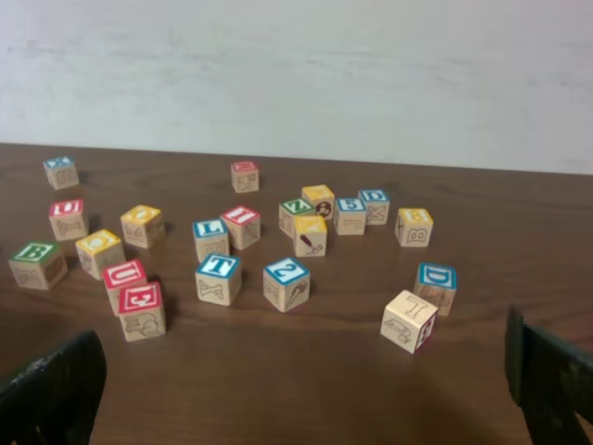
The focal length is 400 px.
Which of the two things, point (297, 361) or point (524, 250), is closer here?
point (297, 361)

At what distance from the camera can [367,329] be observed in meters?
0.325

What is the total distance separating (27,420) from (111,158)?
591mm

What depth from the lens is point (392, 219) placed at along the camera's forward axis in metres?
0.473

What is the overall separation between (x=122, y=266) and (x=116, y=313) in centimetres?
3.9

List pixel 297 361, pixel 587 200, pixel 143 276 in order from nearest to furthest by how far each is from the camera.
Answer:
1. pixel 297 361
2. pixel 143 276
3. pixel 587 200

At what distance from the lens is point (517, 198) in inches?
20.80

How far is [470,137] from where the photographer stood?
1.919 feet

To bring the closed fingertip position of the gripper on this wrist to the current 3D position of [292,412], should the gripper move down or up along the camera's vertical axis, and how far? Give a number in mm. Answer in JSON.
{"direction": "down", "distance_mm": 90}

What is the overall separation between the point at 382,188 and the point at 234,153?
0.774 ft

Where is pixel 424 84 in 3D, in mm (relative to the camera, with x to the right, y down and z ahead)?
(178, -191, 551)

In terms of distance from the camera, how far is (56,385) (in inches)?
2.96

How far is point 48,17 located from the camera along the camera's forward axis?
0.540m

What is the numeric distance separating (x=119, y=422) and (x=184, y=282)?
136 millimetres

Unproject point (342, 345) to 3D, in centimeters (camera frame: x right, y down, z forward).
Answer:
(3.6, 9.5, 31.0)

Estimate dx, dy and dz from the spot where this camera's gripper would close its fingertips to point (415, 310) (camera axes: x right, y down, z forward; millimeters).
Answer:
(89, 32, 205)

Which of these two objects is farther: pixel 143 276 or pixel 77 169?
pixel 77 169

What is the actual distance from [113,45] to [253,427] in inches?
20.86

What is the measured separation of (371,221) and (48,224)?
0.359 metres

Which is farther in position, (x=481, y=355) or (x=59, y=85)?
(x=59, y=85)

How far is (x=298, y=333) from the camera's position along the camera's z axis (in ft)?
1.047

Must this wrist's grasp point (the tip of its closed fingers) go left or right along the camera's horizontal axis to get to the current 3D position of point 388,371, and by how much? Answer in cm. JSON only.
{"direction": "right", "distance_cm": 6.6}

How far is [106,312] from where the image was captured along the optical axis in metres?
0.334

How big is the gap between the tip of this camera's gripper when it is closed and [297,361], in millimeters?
212

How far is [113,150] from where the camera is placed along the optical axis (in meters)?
0.626

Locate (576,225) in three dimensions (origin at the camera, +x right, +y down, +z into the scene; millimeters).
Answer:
(337, 4, 474)

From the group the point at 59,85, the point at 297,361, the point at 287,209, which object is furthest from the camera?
the point at 59,85
